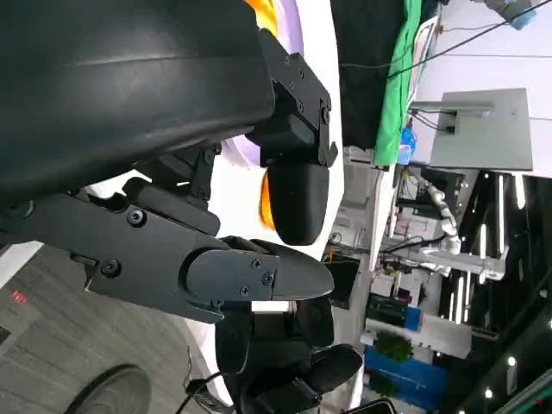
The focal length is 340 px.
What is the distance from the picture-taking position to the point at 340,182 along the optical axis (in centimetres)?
84.1

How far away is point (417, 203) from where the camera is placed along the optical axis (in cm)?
259.4

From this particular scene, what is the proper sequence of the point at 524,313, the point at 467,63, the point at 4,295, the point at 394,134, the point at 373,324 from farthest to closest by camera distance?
1. the point at 373,324
2. the point at 524,313
3. the point at 467,63
4. the point at 394,134
5. the point at 4,295

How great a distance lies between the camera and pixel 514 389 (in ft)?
12.401

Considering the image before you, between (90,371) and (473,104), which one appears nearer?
(90,371)

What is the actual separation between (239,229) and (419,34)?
98.9cm

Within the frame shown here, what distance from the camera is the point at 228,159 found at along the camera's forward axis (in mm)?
342

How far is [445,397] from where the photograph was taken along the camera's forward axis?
4.353 meters

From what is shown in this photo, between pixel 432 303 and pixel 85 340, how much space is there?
4.518 meters

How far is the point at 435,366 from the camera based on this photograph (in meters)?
4.434

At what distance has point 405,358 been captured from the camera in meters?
4.537

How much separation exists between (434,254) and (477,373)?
279.3cm

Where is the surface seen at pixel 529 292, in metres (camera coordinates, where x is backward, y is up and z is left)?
(-3.726, -0.943, -2.758)

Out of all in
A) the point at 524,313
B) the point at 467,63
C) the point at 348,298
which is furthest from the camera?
the point at 524,313

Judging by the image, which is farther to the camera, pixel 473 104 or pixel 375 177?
pixel 473 104

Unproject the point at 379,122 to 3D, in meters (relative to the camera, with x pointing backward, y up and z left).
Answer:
(-1.008, 0.255, -0.295)

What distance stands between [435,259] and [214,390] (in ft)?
7.888

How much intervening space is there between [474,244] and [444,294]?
77.9 centimetres

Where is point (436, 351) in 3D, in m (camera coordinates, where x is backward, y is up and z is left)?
(-4.456, -1.903, -2.067)

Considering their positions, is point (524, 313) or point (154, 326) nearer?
point (154, 326)

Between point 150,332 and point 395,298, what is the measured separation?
3.955 metres

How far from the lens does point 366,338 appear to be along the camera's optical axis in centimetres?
474.4

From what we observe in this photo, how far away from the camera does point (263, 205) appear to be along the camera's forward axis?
1.425ft
